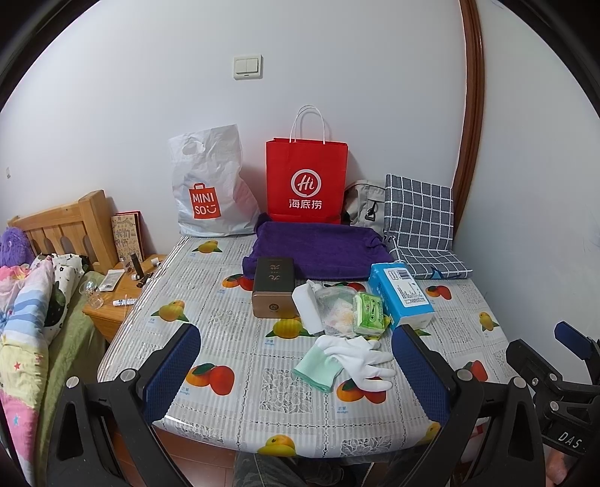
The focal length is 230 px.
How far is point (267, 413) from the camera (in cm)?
28.2
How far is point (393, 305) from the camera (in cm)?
40.5
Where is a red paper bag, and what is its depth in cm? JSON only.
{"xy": [305, 171], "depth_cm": 60.9}
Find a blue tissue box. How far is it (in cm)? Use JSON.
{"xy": [407, 305], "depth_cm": 39.6}
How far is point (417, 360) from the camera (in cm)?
8.1
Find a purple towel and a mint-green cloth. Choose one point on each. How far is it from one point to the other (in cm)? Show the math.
Purple towel: pixel (323, 251), depth ≈ 62.3 cm
Mint-green cloth: pixel (317, 369), depth ≈ 34.4 cm
Difference across the image ≈ 20.6 cm
Depth difference = 62.3 - 34.4 = 27.9 cm
Distance = sqrt(difference across the image^2 + depth difference^2) = sqrt(20.6^2 + 27.9^2) = 34.7 cm
